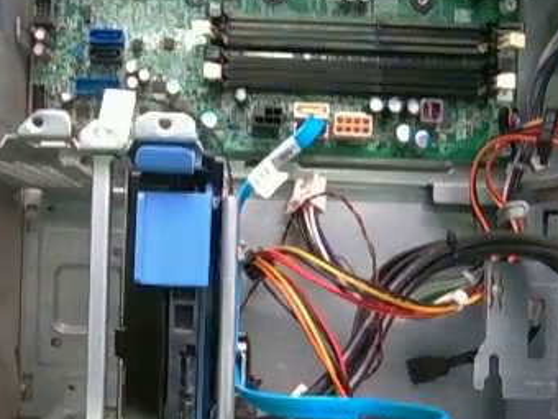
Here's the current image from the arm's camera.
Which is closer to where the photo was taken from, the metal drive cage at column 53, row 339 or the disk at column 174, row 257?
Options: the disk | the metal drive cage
the disk
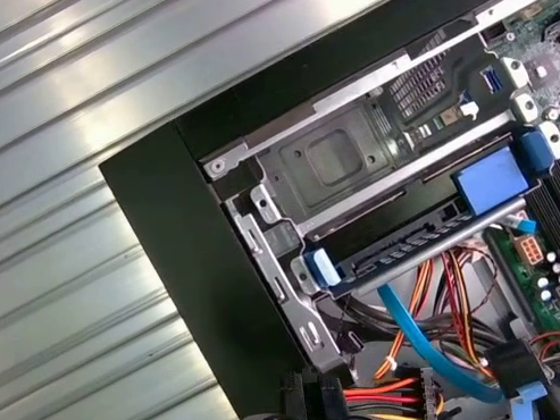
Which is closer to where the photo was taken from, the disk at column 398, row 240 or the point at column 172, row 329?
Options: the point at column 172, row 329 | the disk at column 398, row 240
the disk at column 398, row 240
